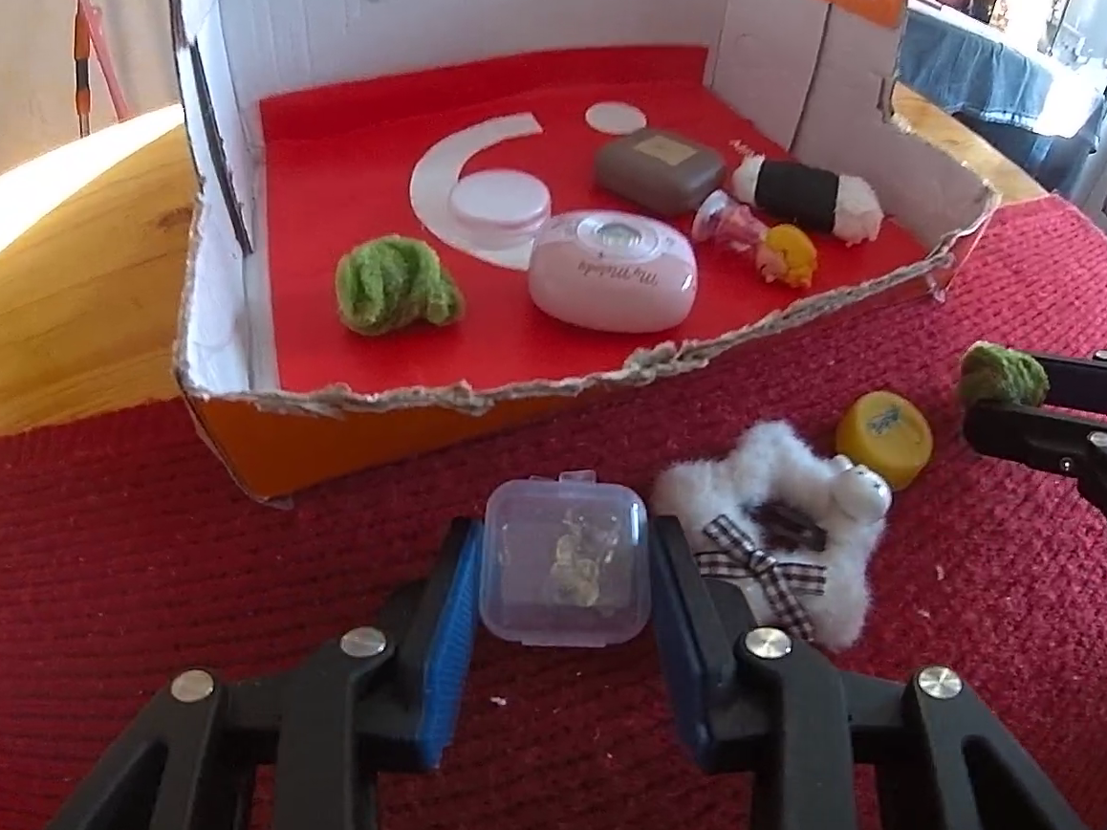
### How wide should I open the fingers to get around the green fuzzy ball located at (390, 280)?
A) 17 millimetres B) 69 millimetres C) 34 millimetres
C

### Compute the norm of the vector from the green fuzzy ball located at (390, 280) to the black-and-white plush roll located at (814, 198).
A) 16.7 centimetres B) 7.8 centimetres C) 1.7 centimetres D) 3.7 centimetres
A

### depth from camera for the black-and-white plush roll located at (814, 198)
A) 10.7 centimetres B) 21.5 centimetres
B

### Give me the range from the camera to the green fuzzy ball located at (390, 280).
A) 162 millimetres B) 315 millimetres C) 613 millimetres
A

